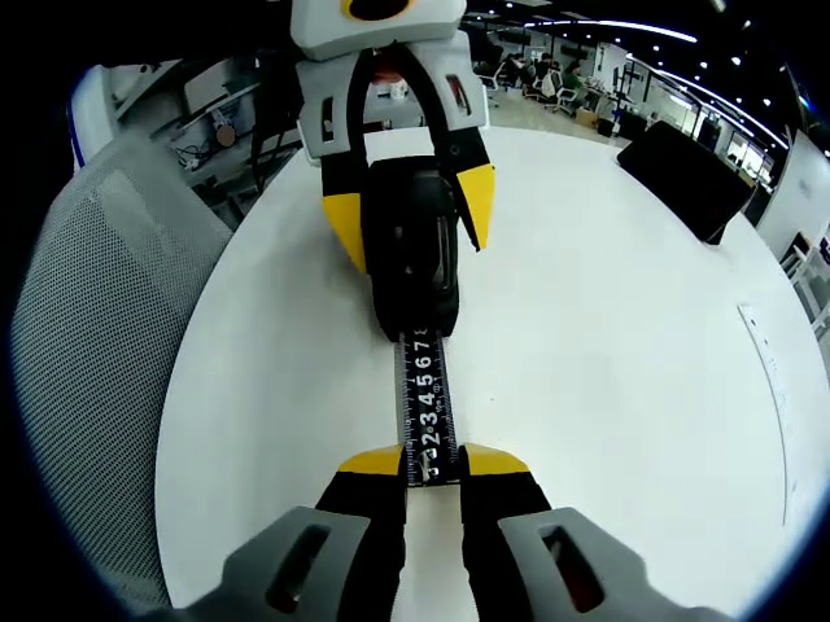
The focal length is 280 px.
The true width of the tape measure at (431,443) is 2.4 centimetres.
